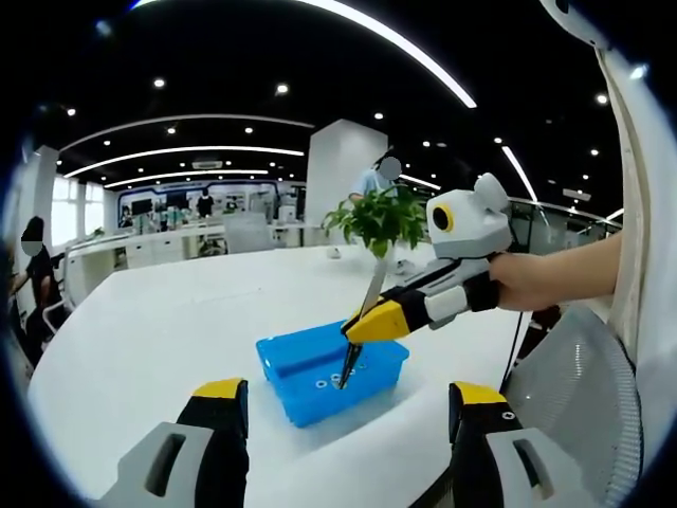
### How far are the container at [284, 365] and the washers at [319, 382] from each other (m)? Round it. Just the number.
0.06

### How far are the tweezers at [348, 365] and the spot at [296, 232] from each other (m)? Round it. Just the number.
3.96

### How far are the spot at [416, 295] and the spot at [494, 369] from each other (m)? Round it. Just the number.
0.27

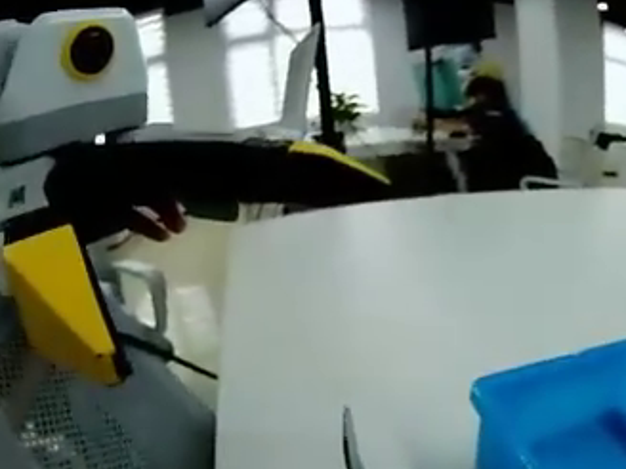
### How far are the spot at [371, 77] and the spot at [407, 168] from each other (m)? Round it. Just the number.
2.03

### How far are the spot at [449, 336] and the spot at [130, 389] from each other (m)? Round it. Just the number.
0.23

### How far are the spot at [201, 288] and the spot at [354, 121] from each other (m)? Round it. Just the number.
1.75

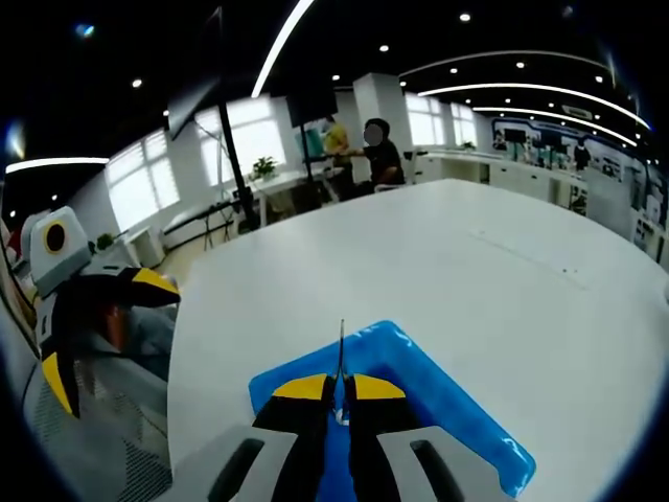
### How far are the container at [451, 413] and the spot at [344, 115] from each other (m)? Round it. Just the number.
4.94

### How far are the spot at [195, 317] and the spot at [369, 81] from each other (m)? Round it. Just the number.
4.38

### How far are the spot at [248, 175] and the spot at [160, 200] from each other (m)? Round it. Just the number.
1.79

